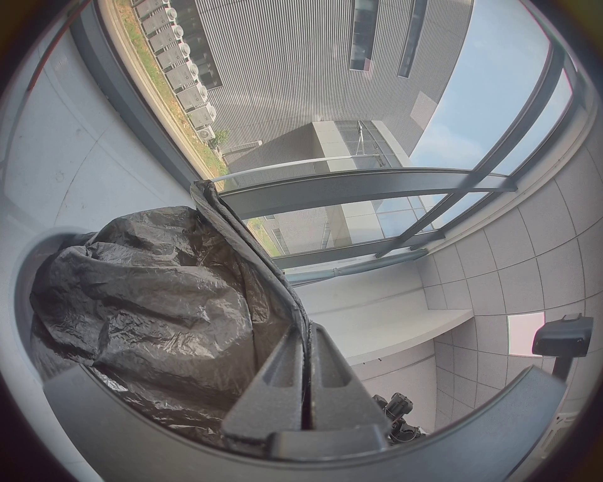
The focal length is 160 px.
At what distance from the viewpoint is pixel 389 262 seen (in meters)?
2.603

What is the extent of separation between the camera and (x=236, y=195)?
84.5 cm

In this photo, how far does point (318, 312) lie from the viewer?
2795 mm

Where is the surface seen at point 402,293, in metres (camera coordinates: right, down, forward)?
(1.917, 0.996, 2.725)

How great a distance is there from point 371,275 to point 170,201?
10.272ft

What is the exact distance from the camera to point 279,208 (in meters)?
0.836

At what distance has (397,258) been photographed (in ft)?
8.406

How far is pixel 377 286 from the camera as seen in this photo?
111.59 inches

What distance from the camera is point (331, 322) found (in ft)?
8.840

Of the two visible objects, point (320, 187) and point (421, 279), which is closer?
point (320, 187)

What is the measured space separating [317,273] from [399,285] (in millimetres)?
1642

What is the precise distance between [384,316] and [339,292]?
0.945 m

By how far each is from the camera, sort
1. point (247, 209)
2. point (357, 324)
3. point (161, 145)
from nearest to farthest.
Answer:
point (161, 145) < point (247, 209) < point (357, 324)

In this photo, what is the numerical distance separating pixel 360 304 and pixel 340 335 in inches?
25.57

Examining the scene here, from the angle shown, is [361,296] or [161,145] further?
[361,296]

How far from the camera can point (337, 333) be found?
2594mm

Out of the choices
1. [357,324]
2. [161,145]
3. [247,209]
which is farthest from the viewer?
[357,324]

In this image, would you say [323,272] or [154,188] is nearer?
[154,188]

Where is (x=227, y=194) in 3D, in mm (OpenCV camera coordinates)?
(-404, -257, 829)

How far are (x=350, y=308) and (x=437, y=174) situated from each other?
251.9cm

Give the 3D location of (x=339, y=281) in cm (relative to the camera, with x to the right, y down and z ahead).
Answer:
(71.3, 76.2, 295.8)

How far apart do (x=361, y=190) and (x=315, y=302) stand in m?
2.463

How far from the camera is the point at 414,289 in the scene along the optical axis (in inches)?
106.95
